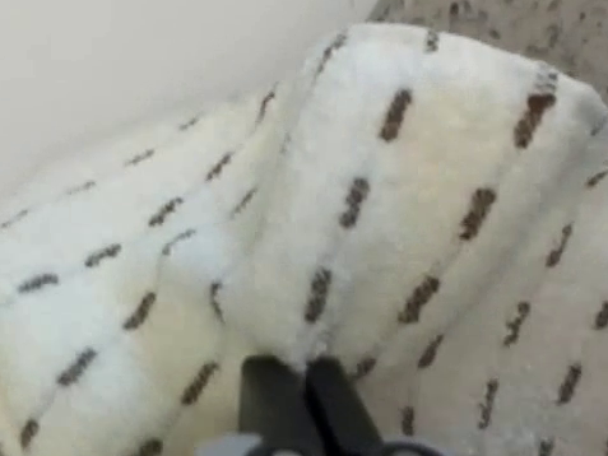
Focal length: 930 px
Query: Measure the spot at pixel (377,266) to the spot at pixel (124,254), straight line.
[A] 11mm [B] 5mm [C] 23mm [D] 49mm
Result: [D] 49mm
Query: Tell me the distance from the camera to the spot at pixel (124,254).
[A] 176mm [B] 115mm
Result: [A] 176mm
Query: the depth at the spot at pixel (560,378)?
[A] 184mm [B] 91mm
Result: [A] 184mm
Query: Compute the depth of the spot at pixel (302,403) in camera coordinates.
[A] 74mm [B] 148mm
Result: [B] 148mm
